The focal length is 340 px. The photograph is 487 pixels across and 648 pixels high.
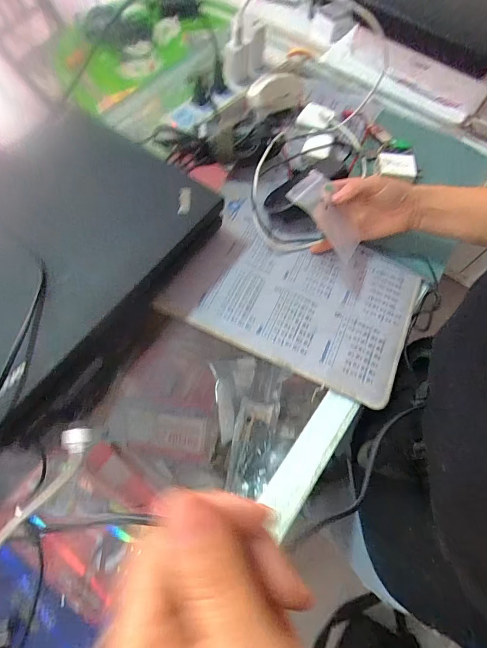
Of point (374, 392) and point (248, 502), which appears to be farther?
point (374, 392)

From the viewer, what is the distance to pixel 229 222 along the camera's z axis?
453mm

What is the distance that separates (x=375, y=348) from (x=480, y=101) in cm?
53.4

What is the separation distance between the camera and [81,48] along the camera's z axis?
93.7 cm

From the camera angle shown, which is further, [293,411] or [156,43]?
[156,43]

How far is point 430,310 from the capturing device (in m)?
0.391

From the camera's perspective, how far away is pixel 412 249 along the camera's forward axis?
1.471 feet

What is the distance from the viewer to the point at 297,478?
34.6 centimetres

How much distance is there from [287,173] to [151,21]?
764 millimetres

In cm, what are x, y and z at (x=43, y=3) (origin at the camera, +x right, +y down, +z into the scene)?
(-75.3, -120.7, 129.5)

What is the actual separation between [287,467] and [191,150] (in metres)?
0.416

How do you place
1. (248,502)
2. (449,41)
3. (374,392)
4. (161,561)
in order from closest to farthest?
(161,561), (248,502), (374,392), (449,41)

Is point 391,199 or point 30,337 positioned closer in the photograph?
point 30,337

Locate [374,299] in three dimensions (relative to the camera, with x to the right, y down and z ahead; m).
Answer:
(0.160, -0.029, 0.419)

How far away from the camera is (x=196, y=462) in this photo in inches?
21.57

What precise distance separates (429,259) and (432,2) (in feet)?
2.492

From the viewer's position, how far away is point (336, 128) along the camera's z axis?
0.499m

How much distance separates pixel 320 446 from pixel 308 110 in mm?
472

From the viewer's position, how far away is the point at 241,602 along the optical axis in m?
0.097

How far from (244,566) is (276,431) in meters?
0.494

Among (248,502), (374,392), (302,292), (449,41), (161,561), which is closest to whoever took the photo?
(161,561)

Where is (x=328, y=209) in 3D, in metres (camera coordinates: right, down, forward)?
(0.095, -0.128, 0.384)

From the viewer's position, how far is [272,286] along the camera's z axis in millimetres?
418
